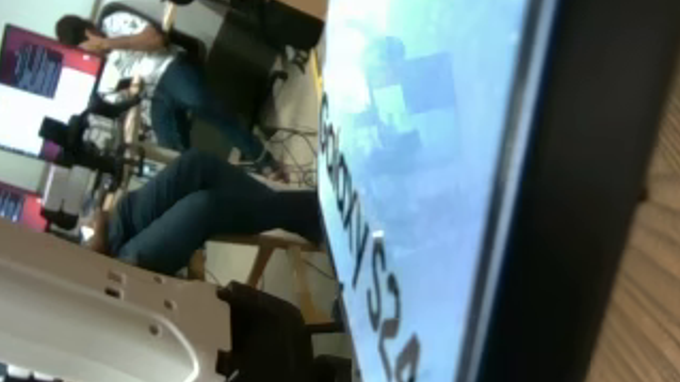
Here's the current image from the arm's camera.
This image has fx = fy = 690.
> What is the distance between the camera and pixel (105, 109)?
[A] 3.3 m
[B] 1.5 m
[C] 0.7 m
A
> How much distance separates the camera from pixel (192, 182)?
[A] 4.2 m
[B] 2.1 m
B
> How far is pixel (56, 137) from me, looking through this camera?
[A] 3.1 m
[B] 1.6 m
A
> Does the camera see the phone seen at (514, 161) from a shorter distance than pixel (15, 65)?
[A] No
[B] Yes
B
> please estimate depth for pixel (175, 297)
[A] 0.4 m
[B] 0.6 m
A
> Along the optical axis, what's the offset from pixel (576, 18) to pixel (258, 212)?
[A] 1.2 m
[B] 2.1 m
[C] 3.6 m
B
